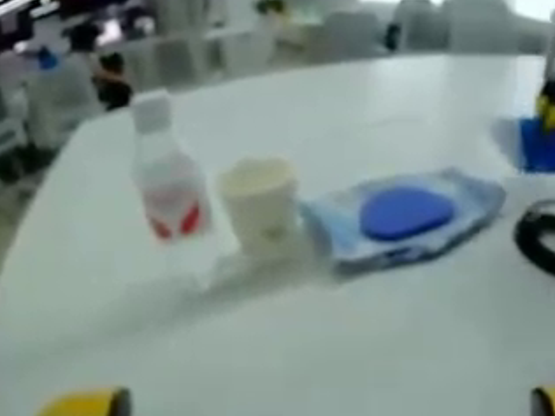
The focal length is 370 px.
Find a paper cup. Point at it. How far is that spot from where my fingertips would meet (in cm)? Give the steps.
Where the fingertips would meet: at (316, 383), depth ≈ 12.4 cm
Paper cup: at (259, 186), depth ≈ 30.6 cm
Ahead = object depth - fingertip depth = 30.6 - 12.4 = 18.2 cm
Right of the fingertips ≈ -5.2 cm
Down from the fingertips ≈ -9.4 cm
Total distance = sqrt(ahead^2 + right^2 + down^2) = sqrt(18.2^2 + (-5.2)^2 + (-9.4)^2) = 21.1 cm
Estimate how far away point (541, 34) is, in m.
2.127
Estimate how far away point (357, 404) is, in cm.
23.2
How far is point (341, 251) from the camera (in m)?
0.338
